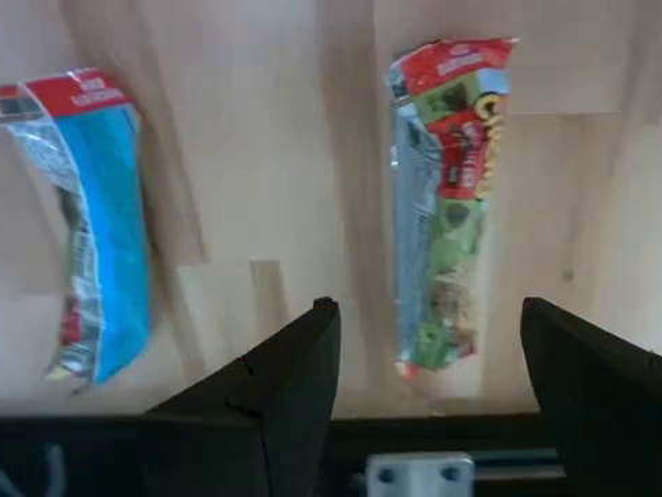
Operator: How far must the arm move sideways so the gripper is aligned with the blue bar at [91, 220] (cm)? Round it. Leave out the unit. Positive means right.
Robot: -11
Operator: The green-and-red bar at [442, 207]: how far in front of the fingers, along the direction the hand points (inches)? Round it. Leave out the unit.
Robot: 2
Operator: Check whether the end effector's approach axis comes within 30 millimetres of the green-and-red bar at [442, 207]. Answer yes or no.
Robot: Yes
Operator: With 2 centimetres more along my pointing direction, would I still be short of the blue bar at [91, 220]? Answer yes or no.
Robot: Yes
